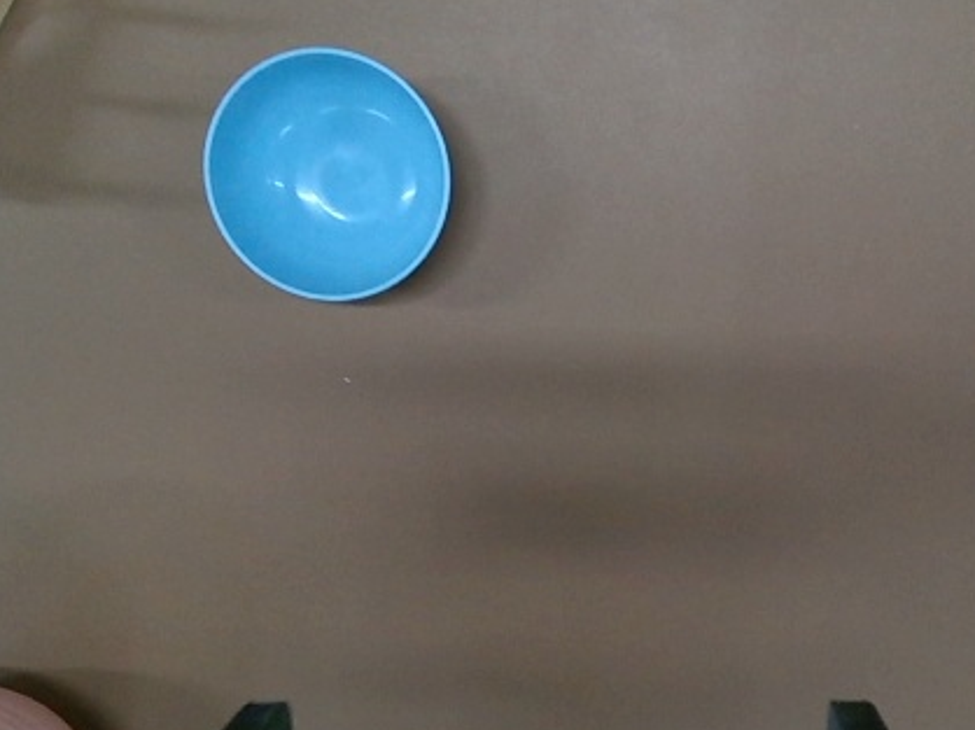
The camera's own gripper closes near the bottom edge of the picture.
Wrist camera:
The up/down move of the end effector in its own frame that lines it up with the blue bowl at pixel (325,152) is 16 cm up.
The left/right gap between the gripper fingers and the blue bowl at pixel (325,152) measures 16 cm to the left.
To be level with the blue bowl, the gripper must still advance 38 cm.
